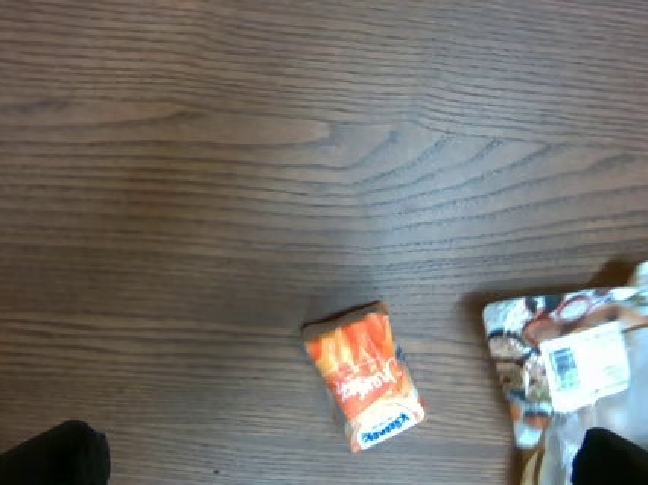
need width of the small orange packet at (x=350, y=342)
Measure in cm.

4.4

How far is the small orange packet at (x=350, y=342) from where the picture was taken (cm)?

27.5

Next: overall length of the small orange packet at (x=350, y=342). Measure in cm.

7.5

